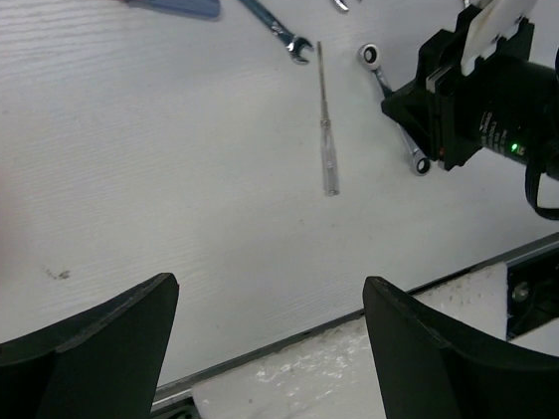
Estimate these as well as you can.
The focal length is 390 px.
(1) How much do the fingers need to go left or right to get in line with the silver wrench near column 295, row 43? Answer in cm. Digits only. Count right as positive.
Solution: +1.4
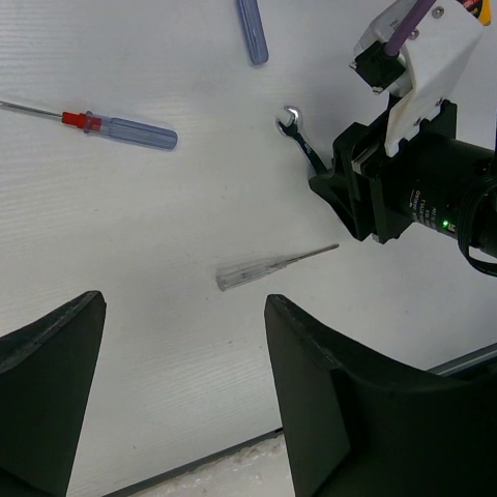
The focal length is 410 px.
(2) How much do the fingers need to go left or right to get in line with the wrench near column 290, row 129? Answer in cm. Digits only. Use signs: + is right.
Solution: +8.3
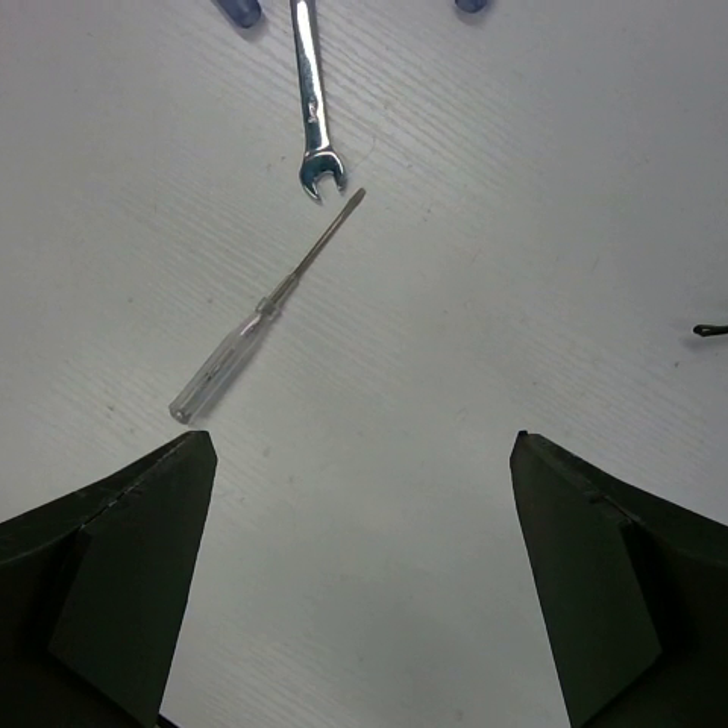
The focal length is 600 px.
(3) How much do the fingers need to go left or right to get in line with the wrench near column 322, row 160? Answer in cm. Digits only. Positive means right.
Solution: -1.7
